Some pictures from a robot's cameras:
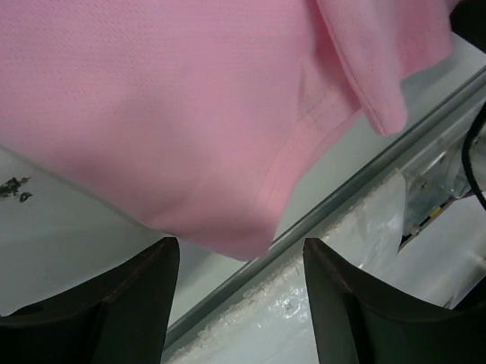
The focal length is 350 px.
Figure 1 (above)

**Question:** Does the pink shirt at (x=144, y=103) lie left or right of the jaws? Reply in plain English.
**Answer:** Left, judging by the image.

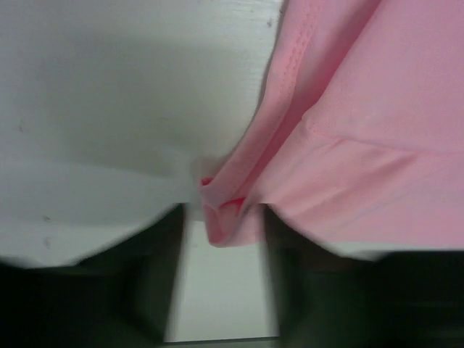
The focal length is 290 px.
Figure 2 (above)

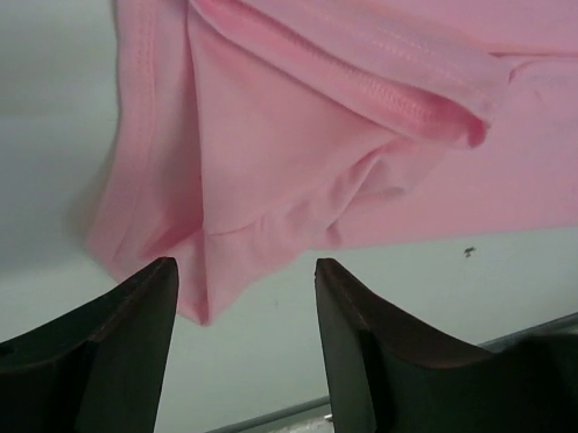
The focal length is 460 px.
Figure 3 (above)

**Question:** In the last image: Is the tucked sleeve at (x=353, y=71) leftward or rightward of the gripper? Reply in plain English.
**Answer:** Confirmed: right.

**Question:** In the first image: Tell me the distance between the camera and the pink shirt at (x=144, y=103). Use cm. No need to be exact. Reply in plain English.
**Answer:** It's about 11 cm away.

